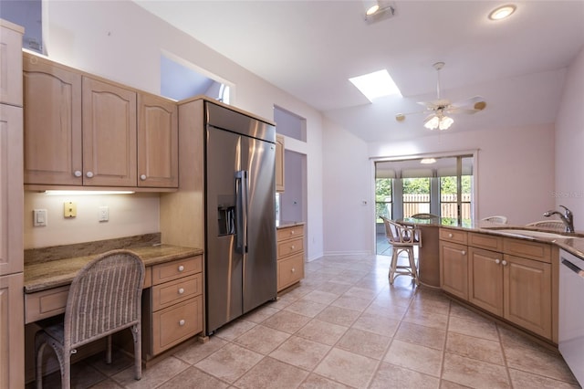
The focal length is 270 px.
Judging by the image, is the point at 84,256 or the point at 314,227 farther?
the point at 314,227

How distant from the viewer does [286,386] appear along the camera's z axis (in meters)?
1.82

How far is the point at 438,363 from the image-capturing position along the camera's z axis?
2.04 meters

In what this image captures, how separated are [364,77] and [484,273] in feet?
10.5

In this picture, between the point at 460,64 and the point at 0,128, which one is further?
the point at 460,64

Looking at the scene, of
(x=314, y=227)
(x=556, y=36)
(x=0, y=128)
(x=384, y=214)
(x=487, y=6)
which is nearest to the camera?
(x=0, y=128)

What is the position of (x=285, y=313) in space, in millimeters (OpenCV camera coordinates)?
(-74, 1291, 2979)

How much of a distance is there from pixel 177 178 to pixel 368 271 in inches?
135

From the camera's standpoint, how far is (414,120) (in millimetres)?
5164

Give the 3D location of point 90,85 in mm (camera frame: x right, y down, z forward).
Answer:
(-1419, -769, 1938)

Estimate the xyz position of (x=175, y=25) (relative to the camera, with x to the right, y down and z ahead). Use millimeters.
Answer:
(-1213, -1765, 2865)

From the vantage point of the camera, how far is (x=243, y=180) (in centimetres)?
269

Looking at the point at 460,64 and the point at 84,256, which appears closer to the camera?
the point at 84,256

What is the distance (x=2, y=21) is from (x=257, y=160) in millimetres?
1982

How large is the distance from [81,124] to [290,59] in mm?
2586

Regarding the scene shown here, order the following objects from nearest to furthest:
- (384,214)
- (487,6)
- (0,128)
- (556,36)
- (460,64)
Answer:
1. (0,128)
2. (487,6)
3. (556,36)
4. (460,64)
5. (384,214)

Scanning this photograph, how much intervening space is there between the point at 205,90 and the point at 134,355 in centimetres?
602

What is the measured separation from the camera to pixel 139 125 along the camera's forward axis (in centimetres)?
223

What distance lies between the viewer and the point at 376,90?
494 centimetres

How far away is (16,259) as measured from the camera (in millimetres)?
1451

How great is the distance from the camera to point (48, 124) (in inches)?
68.4

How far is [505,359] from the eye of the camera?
209 centimetres

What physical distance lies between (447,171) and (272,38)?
282 inches
